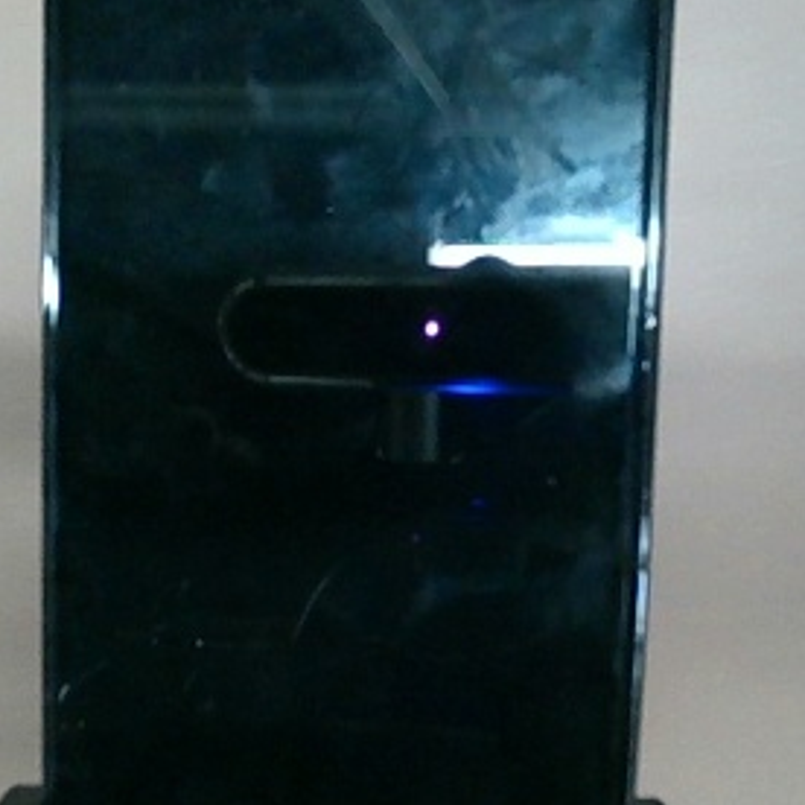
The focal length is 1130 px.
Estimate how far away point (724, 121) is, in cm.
29.9
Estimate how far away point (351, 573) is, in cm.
12.1
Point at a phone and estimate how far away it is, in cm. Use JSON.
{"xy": [351, 158], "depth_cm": 11.7}
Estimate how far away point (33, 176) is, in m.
0.30
